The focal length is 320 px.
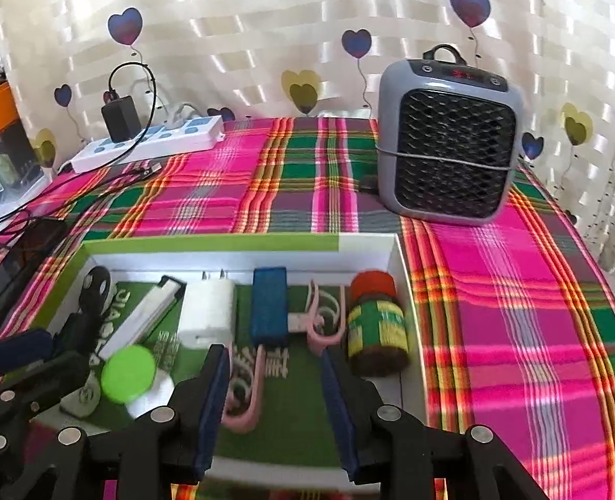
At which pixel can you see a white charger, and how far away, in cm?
[207,313], 17.3 cm

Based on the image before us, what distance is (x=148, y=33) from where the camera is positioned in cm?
35.3

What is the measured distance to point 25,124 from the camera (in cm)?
33.9

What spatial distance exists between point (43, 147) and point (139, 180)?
262 millimetres

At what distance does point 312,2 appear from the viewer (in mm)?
333

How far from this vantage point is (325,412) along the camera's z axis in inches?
5.83

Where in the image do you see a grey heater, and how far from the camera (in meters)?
(449,135), 0.204 meters

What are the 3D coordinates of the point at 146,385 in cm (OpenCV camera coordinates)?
(-7.7, 6.5, 12.9)

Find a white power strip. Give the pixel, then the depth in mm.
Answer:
[151,140], 385 mm

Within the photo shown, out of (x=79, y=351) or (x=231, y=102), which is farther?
(x=231, y=102)

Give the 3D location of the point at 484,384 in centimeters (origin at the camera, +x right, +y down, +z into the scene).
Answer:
(10.6, 7.5, 15.2)

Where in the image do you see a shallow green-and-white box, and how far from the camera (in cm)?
(223,243), 20.5 cm

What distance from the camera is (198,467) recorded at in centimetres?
5.9

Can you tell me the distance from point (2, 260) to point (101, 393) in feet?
0.93

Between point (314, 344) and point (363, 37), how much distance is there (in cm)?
40.8

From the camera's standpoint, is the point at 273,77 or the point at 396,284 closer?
the point at 396,284

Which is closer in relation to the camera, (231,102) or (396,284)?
(396,284)

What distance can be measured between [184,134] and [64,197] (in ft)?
0.65

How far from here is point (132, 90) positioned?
427 millimetres

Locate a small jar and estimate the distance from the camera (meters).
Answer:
(377,323), 0.152 meters

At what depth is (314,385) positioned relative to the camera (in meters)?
0.16

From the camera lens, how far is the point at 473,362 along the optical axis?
16.3 centimetres

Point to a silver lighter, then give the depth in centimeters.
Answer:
(148, 313), 18.5 centimeters
